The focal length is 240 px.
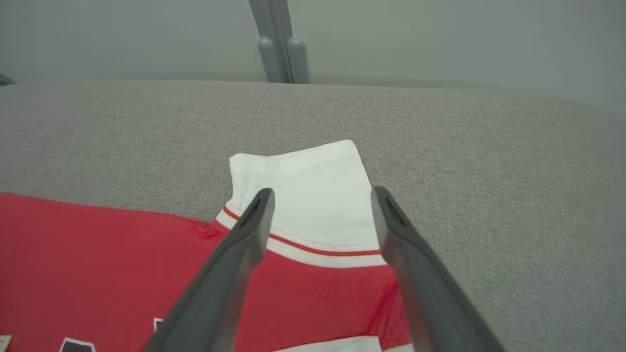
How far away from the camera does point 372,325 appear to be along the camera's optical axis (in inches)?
7.10

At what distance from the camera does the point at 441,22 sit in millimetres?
449

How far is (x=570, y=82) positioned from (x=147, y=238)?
0.838 metres

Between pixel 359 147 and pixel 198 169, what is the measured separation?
168mm

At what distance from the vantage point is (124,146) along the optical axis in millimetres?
265

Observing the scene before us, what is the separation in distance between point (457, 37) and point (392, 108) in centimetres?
33.2

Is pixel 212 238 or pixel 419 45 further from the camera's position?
pixel 419 45

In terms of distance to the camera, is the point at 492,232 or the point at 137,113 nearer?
the point at 492,232

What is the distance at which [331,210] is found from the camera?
0.220 m

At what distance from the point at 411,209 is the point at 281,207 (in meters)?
0.120

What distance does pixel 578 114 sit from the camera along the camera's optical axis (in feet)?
0.896

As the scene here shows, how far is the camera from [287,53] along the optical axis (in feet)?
1.817

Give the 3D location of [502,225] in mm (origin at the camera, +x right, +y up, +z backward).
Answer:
(171, -45, -214)

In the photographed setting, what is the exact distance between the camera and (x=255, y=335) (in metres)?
0.182

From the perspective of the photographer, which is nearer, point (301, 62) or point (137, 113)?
point (137, 113)

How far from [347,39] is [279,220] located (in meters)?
0.448

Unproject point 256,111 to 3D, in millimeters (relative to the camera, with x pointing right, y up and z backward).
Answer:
(-67, 76, -287)

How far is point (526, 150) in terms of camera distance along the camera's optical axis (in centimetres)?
24.9

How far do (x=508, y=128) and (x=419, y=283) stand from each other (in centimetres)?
28.5

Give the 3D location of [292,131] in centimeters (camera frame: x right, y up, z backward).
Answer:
(-2.3, 4.9, -26.8)

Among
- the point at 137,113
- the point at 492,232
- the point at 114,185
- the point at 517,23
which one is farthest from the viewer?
the point at 517,23

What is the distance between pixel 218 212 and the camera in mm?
225

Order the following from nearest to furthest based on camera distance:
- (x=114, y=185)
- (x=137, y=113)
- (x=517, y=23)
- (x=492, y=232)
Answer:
1. (x=492, y=232)
2. (x=114, y=185)
3. (x=137, y=113)
4. (x=517, y=23)
